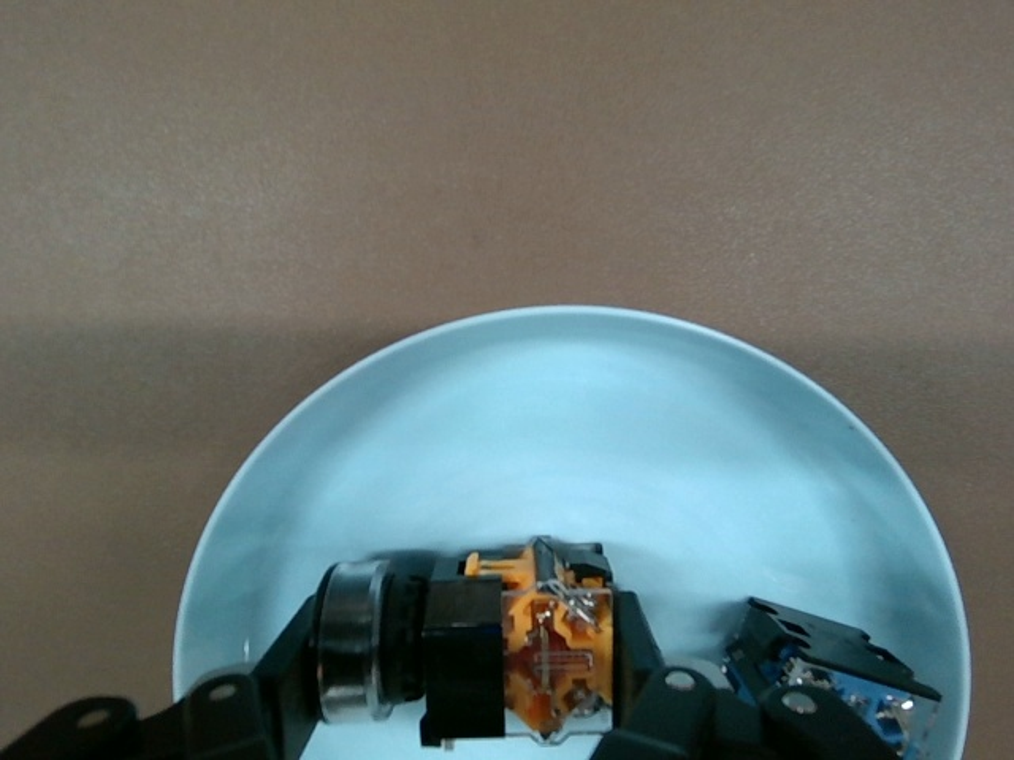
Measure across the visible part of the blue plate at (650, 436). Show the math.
Actual span ≈ 16.1 cm
Edge pixels: (228, 488), (945, 548)
Apparent span = √((945 − 228)² + (548 − 488)²) = 720 px
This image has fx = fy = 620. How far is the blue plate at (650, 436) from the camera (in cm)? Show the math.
Distance = focal length × actual span ÷ apparent span = 620 × 16.1 ÷ 720 = 13.9 cm
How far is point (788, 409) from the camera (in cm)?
14.0
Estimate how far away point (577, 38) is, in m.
0.141
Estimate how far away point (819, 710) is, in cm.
10.0
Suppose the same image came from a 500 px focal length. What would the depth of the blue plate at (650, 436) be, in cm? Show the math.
Distance = focal length × actual span ÷ apparent span = 500 × 16.1 ÷ 720 = 11.2 cm
